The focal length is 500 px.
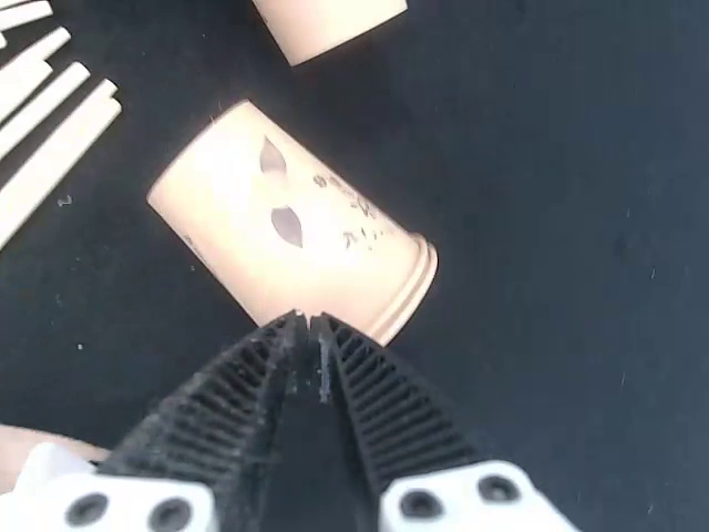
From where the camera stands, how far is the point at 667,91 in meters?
0.315

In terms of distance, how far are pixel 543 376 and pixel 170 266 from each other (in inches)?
8.36

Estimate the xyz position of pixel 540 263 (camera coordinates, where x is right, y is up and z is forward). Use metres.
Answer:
(0.108, -0.003, 0.283)

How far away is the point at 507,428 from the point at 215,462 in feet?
0.766

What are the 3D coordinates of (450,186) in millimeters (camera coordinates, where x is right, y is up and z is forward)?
(52, 37, 257)

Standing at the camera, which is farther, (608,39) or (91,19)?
(608,39)

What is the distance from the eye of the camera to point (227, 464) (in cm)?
8.5

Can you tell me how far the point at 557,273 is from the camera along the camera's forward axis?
0.288 metres

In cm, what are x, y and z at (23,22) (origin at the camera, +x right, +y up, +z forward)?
(-11.5, 8.4, 17.8)

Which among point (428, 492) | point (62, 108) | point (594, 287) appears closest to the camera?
point (428, 492)

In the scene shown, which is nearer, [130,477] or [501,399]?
[130,477]

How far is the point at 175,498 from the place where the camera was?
0.242 ft

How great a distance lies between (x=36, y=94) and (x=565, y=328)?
0.282 m

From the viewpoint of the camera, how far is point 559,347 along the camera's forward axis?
29.3 cm

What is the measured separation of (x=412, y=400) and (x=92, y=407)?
0.496 ft

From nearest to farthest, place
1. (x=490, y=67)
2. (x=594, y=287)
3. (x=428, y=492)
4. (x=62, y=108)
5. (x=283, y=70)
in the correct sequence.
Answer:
1. (x=428, y=492)
2. (x=62, y=108)
3. (x=283, y=70)
4. (x=490, y=67)
5. (x=594, y=287)

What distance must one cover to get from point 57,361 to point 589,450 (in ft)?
0.959

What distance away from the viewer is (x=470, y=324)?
0.267 meters

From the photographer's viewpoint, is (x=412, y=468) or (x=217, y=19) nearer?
(x=412, y=468)

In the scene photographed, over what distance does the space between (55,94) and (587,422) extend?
32.1 cm

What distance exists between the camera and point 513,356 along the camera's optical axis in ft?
0.917

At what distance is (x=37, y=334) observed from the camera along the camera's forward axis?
0.187m

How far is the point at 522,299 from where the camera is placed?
0.280 m
